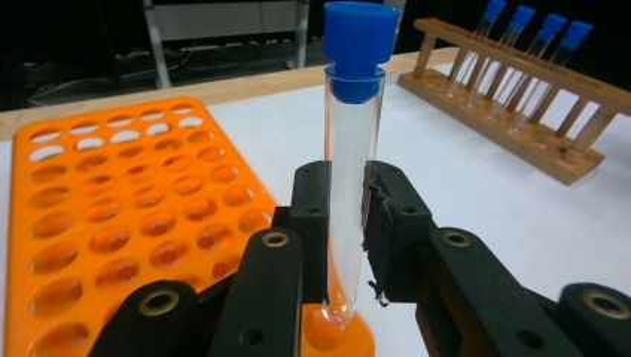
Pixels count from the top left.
Query: How much distance separates the camera from the blue cap at pixel (360,46)?
1) 9 cm
2) 6 cm
3) 13 cm
Result: 2
Query: distance camera the spot at pixel (412,332)
1) 9 cm
2) 85 cm
3) 19 cm
4) 40 cm
Result: 3
Query: i need the depth for the spot at pixel (597,161)
1) 32 cm
2) 22 cm
Result: 1
Query: Distance from camera to the spot at pixel (253,167) minus distance to the spot at pixel (387,34): what is it?
1) 12 cm
2) 23 cm
3) 44 cm
Result: 2
Query: Camera-to-spot at pixel (540,252) range?
1) 25 cm
2) 15 cm
Result: 1
Query: What's the distance between the blue cap at pixel (360,46) and the spot at pixel (540,252)?
1) 26 cm
2) 12 cm
3) 18 cm
Result: 1
Query: Looking at this photo, what's the depth of the spot at pixel (122,112)?
1) 25 cm
2) 17 cm
Result: 1
